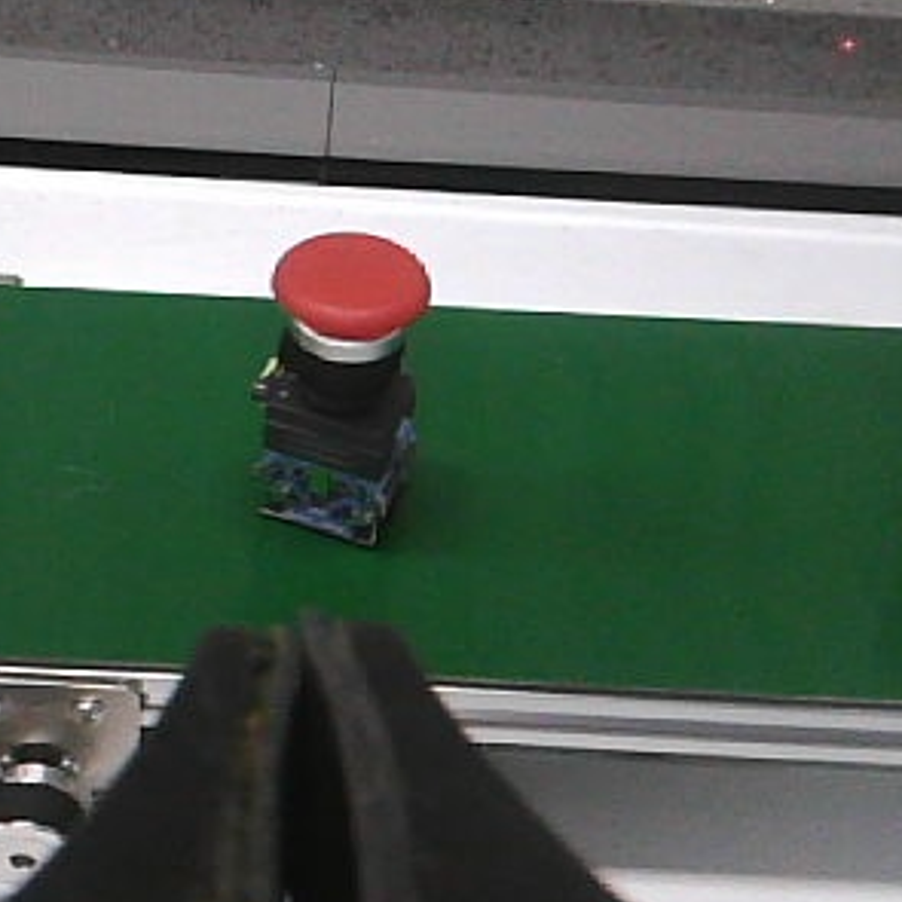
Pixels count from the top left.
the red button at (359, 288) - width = 3.7 cm.
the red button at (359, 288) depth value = 35.5 cm.
